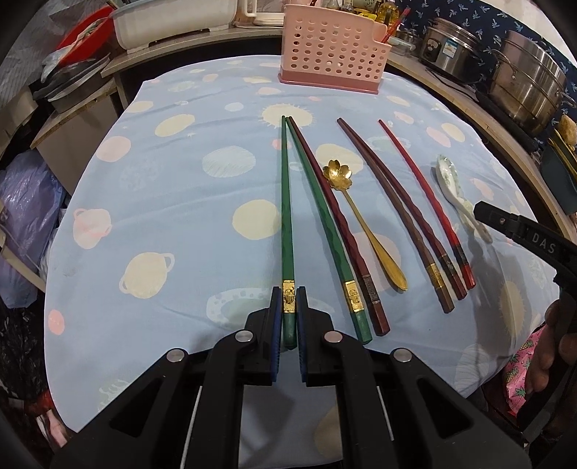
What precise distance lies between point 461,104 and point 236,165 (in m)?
0.589

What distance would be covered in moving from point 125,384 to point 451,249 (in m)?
0.265

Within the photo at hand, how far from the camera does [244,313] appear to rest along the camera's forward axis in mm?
124

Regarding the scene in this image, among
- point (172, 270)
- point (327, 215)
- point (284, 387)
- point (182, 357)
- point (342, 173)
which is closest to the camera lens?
point (182, 357)

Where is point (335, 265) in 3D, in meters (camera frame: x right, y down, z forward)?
(0.031, 0.020, 0.145)

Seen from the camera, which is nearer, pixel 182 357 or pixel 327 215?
pixel 182 357

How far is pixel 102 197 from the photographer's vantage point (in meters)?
0.157

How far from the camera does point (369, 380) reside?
0.177 ft

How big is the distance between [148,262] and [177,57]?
0.627m

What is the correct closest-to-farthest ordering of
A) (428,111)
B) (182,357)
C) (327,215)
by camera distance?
(182,357) → (327,215) → (428,111)

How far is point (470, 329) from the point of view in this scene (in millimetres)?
120

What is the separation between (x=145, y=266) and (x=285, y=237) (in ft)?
0.331

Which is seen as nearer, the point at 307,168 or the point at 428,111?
the point at 307,168

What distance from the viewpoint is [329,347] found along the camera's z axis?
0.073 metres

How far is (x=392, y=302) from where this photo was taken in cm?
13.3

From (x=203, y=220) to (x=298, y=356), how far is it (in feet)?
0.364

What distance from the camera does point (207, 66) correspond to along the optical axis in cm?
36.8

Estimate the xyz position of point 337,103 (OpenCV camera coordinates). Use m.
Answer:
(0.071, -0.190, 0.281)

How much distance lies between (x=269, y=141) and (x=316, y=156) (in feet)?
0.164

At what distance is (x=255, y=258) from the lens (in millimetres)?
143

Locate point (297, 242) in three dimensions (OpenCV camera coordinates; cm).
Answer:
(0.6, 0.6, 15.2)

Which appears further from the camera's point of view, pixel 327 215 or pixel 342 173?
pixel 342 173

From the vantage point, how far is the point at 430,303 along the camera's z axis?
5.23 inches
